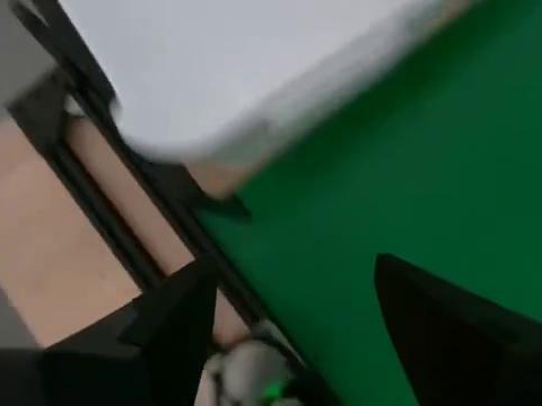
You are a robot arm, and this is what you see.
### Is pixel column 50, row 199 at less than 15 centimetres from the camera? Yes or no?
no

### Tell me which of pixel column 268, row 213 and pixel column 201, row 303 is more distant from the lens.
pixel column 268, row 213

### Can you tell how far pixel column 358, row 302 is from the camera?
31.9 centimetres

